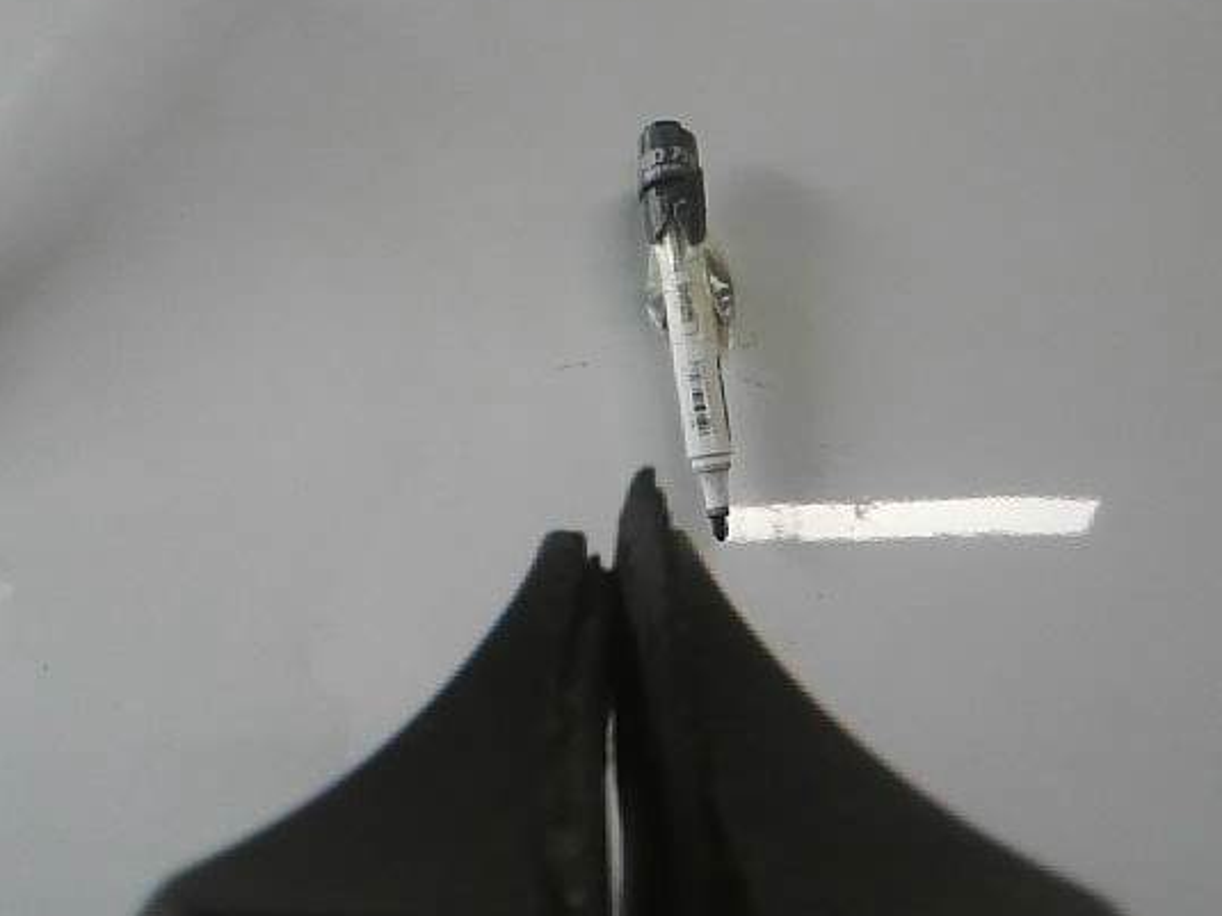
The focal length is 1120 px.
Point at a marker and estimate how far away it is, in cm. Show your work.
Pixel: (693, 307)
Edge pixels: (673, 122), (714, 534)
Size in the image = sqrt((714 - 673)^2 + (534 - 122)^2) = 414 px
Actual size: about 13.2 cm
Distance from the camera = focal length * actual size / size in the image = 1120 * 13.2 / 414 = 35.7 cm
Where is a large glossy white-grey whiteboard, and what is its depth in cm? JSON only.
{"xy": [282, 336], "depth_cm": 38.1}
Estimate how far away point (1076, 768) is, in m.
0.340
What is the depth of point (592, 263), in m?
0.383
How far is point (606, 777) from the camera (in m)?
0.088
